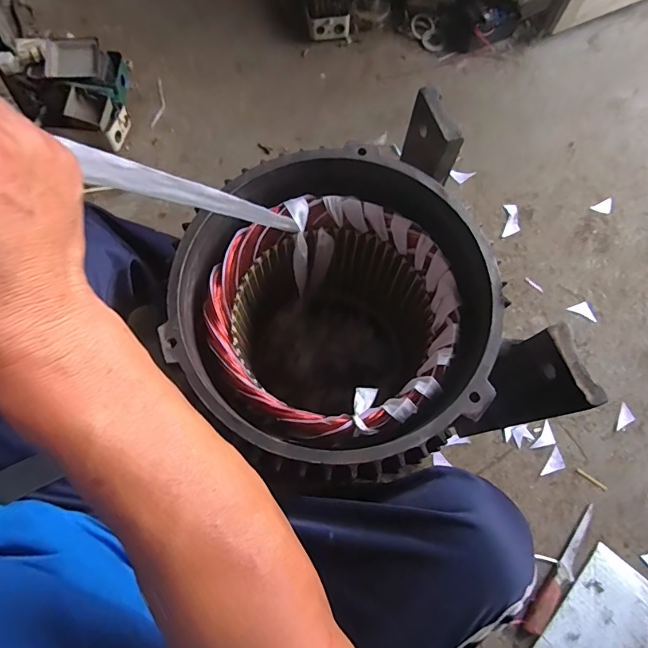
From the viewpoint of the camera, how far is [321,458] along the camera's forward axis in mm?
418

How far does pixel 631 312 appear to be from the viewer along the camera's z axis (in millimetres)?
919

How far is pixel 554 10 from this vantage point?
41.34 inches

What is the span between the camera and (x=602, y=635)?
0.730 metres

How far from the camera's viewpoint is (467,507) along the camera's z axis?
14.56 inches

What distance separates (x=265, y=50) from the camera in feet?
3.658

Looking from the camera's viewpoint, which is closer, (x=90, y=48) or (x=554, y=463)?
(x=554, y=463)

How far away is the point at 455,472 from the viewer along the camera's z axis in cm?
41.0

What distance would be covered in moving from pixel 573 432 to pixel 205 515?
84.2 cm

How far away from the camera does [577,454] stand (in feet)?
2.742

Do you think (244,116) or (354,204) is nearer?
(354,204)

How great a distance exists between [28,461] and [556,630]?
2.727 ft

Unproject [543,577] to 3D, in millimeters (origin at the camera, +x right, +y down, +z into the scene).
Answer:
(377, 434, 761)

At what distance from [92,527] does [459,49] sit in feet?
4.136

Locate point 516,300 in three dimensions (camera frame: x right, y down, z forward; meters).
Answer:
(0.403, -0.049, 0.928)

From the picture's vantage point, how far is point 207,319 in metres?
0.515

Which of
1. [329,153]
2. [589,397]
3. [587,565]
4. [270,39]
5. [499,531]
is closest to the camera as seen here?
[499,531]

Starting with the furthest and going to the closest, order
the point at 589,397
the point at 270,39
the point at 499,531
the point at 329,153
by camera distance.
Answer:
the point at 270,39 → the point at 329,153 → the point at 589,397 → the point at 499,531

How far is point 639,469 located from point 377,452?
70.5 centimetres

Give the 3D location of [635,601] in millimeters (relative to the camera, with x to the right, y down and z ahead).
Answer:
(525, 468, 750)

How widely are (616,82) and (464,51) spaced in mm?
384

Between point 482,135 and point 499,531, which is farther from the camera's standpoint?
point 482,135

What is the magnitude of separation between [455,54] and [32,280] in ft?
4.076
